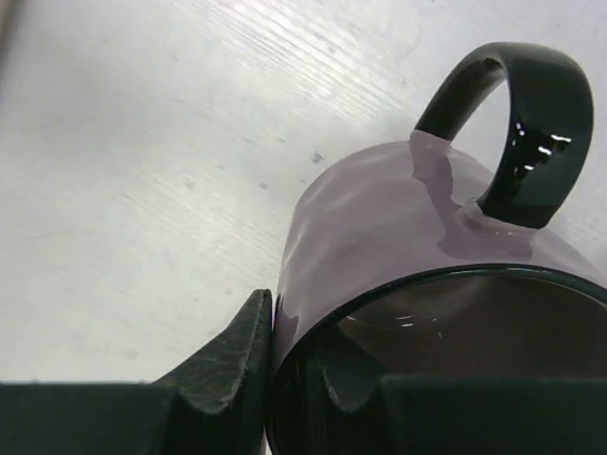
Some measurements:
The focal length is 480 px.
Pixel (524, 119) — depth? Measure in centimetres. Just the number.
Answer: 8.9
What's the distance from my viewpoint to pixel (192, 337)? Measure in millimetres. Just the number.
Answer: 268
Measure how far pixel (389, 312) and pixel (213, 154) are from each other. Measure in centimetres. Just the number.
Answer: 12.3
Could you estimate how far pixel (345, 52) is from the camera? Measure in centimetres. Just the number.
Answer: 23.2
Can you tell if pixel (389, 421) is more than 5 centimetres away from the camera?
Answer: no
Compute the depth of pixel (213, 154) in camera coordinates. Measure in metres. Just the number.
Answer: 0.247
